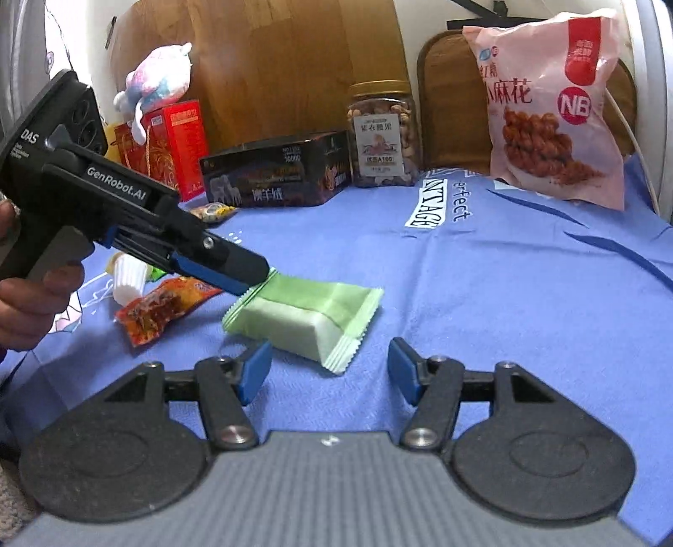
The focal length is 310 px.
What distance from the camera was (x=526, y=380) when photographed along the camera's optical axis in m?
0.073

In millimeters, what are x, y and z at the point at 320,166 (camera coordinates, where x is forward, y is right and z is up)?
(375, -12, 130)

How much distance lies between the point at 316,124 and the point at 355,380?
48.5 centimetres

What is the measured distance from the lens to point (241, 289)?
15.7 cm

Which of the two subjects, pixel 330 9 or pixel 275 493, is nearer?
pixel 275 493

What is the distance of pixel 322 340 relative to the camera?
141mm

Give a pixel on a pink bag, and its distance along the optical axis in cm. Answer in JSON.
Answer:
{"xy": [551, 105], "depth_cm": 23.6}

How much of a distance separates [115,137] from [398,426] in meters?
0.754

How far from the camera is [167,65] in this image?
1.434 feet

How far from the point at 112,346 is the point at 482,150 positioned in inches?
20.16

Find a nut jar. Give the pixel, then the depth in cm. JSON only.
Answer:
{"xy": [385, 135], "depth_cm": 38.6}

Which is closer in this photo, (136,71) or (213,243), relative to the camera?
(213,243)

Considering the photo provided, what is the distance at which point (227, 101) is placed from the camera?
21.26 inches

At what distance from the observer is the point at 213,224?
380 millimetres

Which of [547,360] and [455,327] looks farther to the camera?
[455,327]

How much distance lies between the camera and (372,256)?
23.9cm

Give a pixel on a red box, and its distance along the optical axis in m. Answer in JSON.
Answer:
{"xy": [177, 143], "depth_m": 0.506}

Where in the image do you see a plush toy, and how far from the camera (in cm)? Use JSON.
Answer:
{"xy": [156, 84], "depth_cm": 43.2}

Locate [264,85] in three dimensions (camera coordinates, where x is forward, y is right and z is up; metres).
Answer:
(0.496, -0.120, 0.344)

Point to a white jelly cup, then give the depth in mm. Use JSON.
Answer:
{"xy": [126, 280], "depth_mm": 233}

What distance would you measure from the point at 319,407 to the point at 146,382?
83mm

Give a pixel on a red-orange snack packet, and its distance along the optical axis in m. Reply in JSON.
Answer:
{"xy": [164, 307], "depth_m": 0.211}

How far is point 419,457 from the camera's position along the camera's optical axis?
0.050m
